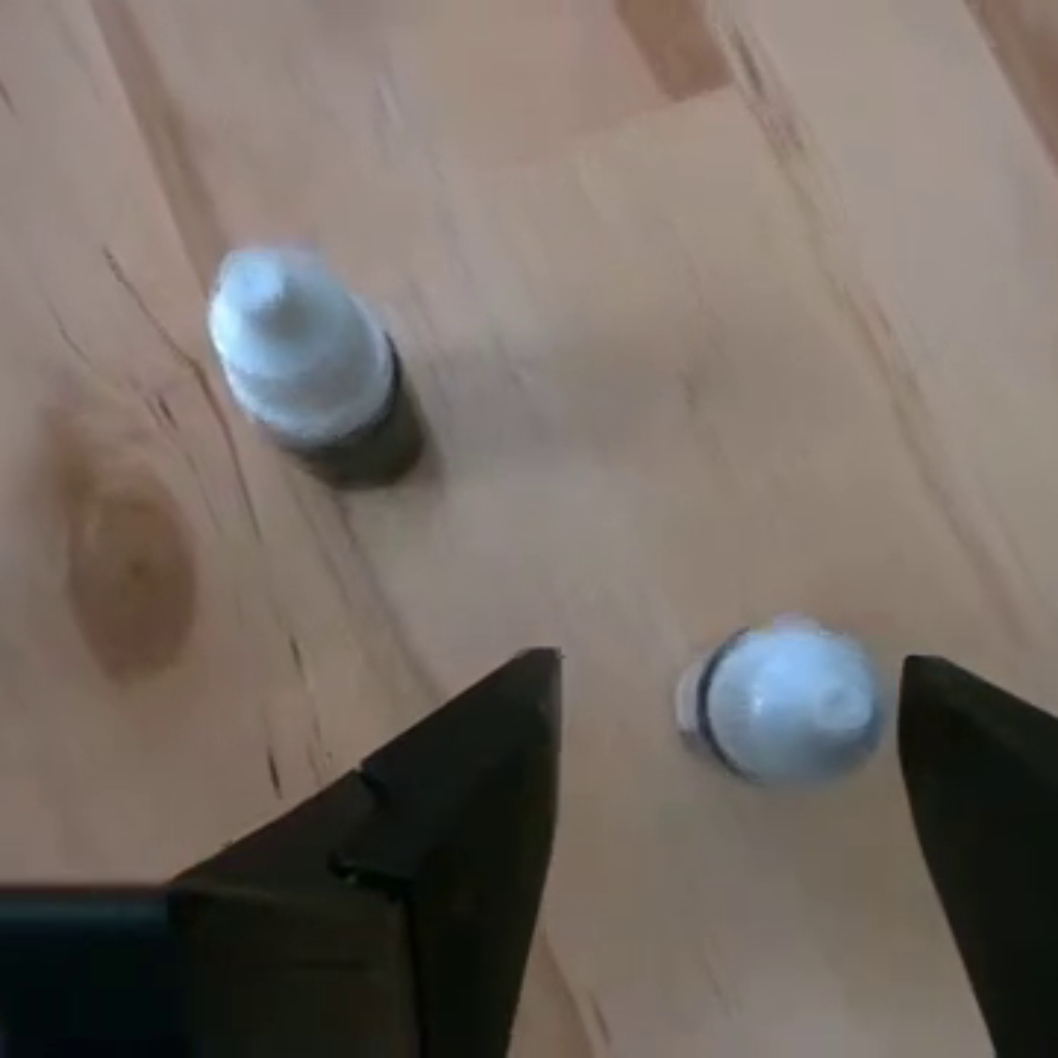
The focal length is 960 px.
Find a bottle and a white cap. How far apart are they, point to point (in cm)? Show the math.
Bottle: at (307, 351), depth ≈ 9.6 cm
White cap: at (783, 718), depth ≈ 9.3 cm
Offset in the image plane ≈ 6.0 cm
Depth offset = 9.6 - 9.3 = 0.3 cm
Total distance = √(offset in the image plane² + depth offset²) = √(6.0² + 0.3²) = 6.0 cm
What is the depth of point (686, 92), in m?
0.153
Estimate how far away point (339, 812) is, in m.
0.067
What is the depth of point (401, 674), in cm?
13.2
